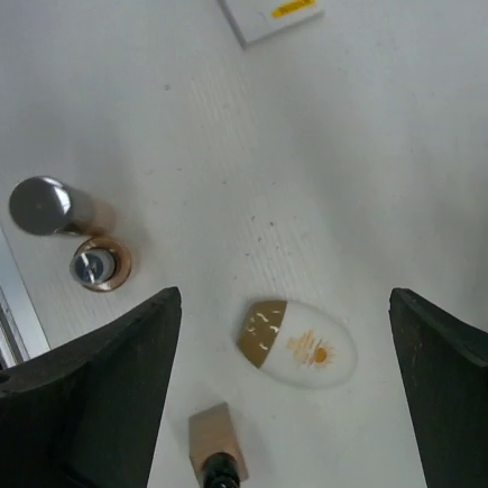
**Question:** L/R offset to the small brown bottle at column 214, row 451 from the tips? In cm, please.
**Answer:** From here, 4.5 cm left.

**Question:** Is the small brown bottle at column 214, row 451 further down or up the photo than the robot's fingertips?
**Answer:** The small brown bottle at column 214, row 451 is further down in the photo.

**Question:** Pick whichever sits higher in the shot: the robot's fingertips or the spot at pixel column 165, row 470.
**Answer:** In the shot, the robot's fingertips appear higher than the spot at pixel column 165, row 470.

